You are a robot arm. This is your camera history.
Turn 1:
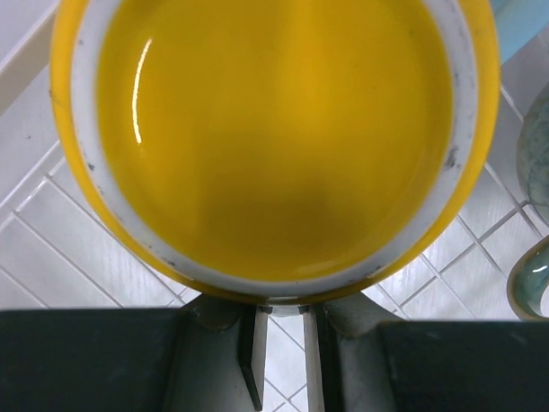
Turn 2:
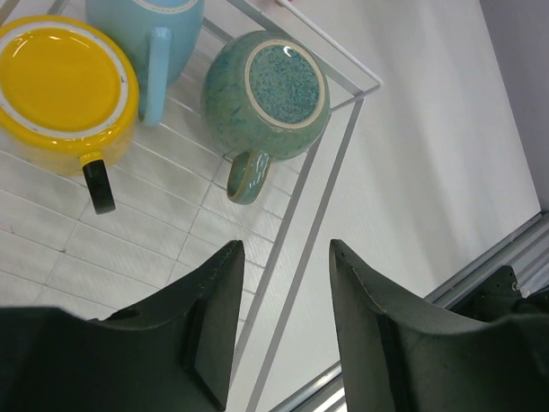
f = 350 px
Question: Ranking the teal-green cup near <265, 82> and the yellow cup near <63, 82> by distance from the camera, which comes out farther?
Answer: the teal-green cup

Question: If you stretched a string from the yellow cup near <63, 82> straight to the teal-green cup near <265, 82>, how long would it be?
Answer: 132 millimeters

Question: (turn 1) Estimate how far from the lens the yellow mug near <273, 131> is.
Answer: 90 millimeters

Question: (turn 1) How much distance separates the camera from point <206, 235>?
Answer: 92 millimeters

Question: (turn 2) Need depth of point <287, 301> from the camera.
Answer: 402 millimeters

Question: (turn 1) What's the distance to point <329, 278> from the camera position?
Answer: 84 millimeters

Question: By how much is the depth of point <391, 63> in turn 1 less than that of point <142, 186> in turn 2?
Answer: 260 millimeters

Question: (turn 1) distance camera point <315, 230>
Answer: 90 millimeters

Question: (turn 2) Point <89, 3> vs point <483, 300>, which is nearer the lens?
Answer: point <89, 3>

